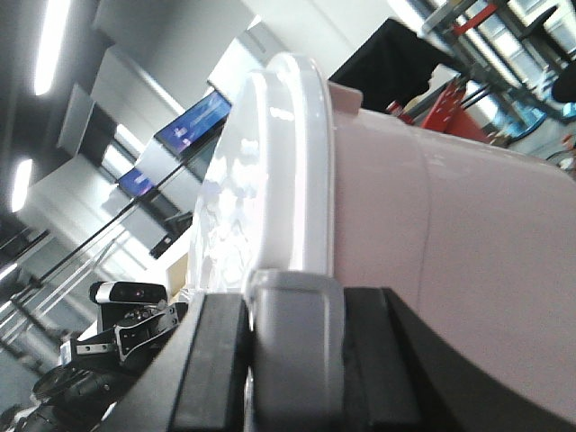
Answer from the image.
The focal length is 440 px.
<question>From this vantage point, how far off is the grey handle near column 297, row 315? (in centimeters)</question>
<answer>9.5cm</answer>
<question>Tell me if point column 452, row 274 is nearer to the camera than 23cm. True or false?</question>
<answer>true</answer>
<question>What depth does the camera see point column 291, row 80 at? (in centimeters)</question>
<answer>15.8cm</answer>
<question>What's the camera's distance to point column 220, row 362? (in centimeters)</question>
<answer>8.1cm</answer>
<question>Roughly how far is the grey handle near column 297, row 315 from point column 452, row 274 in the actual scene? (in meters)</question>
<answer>0.059m</answer>
